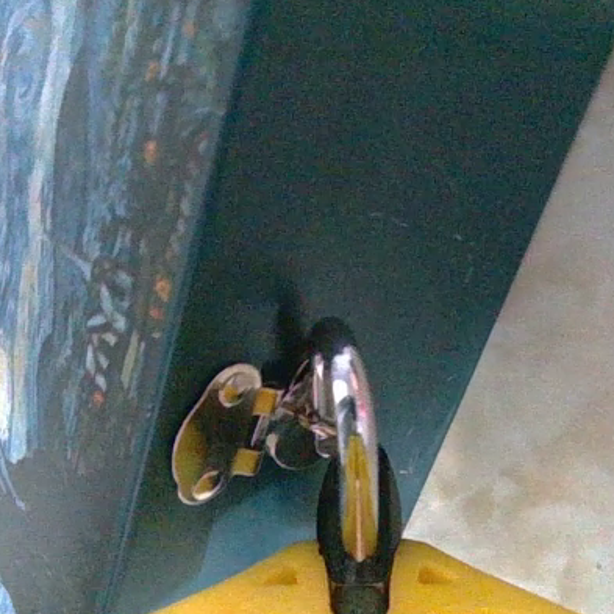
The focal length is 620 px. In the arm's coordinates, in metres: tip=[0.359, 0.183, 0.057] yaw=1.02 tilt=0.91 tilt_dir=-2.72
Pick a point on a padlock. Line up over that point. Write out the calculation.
Padlock: pixel (352, 505)
Going straight down, the gripper lands at: (516, 521)
Offset right in the image ≈ 0.009 m (measured parallel to the ground, though from here the point appears left of the landing spot)
Offset up in the image ≈ 0.015 m
Image right, in the arm's axes = (cos(yaw), sin(yaw)) = (cos(1.02), sin(1.02)) = (0.523, 0.852)
Image up, in the arm's axes = (-sin(yaw), cos(yaw)) = (-0.852, 0.523)
Move = offset right × image right + offset up × image up = 0.009 × (0.523, 0.852) + 0.015 × (-0.852, 0.523) = (-0.008, 0.016) m
Target = tip + move = (0.359, 0.183) + (-0.008, 0.016) = (0.351, 0.199) m
Length of the move = √((-0.008)² + 0.016²) = 0.018 m
Lined up to begin with (within 0.02 m)? 0.018 < 0.02, so yes
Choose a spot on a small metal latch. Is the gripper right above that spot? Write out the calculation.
Small metal latch: pixel (216, 428)
Going straight down, the gripper lands at: (516, 521)
Offset right in the image ≈ -0.009 m
Offset up in the image ≈ 0.024 m
Image right, in the arm's axes = (cos(yaw), sin(yaw)) = (cos(1.02), sin(1.02)) = (0.523, 0.852)
Image up, in the arm's axes = (-sin(yaw), cos(yaw)) = (-0.852, 0.523)
Move = offset right × image right + offset up × image up = -0.009 × (0.523, 0.852) + 0.024 × (-0.852, 0.523) = (-0.025, 0.005) m
Target = tip + move = (0.359, 0.183) + (-0.025, 0.005) = (0.334, 0.188) m
Length of the move = √((-0.025)² + 0.005²) = 0.025 m
Lined up (within 0.02 m)? 0.025 ≥ 0.02, so no
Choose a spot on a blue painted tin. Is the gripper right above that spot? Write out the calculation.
Blue painted tin: pixel (381, 171)
Going straight down, the gripper lands at: (516, 521)
Offset right in the image ≈ 0.009 m (measured parallel to the ground, though from here the point appears left of the landing spot)
Offset up in the image ≈ 0.060 m
Image right, in the arm's axes = (cos(yaw), sin(yaw)) = (cos(1.02), sin(1.02)) = (0.523, 0.852)
Image up, in the arm's axes = (-sin(yaw), cos(yaw)) = (-0.852, 0.523)
Move = offset right × image right + offset up × image up = 0.009 × (0.523, 0.852) + 0.060 × (-0.852, 0.523) = (-0.046, 0.039) m
Target = tip + move = (0.359, 0.183) + (-0.046, 0.039) = (0.313, 0.222) m
Length of the move = √((-0.046)² + 0.039²) = 0.060 m
Lined up (within 0.02 m)? 0.060 ≥ 0.02, so no
